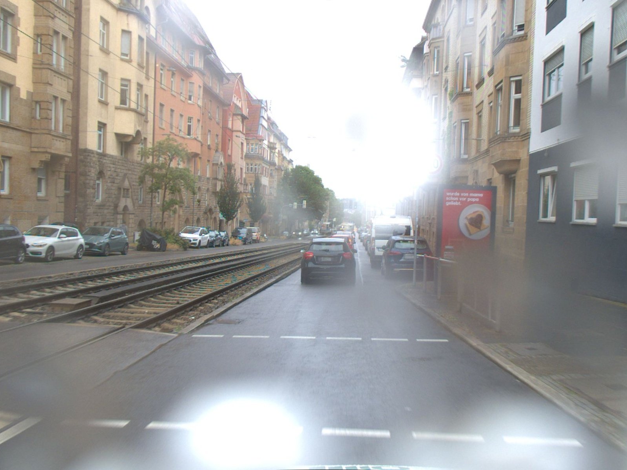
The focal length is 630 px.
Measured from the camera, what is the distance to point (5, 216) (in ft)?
103

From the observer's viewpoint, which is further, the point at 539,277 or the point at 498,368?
the point at 539,277

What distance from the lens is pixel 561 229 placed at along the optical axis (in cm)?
1785

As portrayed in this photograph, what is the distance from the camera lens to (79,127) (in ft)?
133

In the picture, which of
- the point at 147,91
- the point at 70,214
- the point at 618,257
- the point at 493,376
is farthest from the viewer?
the point at 147,91

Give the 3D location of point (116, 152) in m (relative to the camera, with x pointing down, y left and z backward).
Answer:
(-5.58, 14.01, -45.31)

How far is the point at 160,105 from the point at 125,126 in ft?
32.0

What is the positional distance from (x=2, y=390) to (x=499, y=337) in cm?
612

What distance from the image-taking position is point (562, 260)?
17.7 meters

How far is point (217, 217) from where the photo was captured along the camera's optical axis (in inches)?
3116

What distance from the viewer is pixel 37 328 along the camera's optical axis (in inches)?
356

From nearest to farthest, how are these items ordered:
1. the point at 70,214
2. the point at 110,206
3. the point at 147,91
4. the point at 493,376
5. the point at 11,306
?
the point at 493,376 < the point at 11,306 < the point at 70,214 < the point at 110,206 < the point at 147,91

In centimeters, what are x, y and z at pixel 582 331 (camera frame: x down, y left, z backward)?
(133, -389, -910)

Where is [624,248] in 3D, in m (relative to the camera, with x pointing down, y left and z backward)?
(0.27, -6.76, -13.62)

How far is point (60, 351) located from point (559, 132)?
50.3 feet

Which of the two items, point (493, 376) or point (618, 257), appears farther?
point (618, 257)

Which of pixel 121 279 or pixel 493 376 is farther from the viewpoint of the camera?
pixel 121 279

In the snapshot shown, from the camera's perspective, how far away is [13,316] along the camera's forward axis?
445 inches

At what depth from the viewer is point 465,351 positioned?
26.7 feet

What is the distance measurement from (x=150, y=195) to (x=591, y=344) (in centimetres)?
4861

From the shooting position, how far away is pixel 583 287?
52.5 feet

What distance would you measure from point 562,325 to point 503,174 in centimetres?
1632

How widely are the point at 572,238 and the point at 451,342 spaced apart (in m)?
9.78
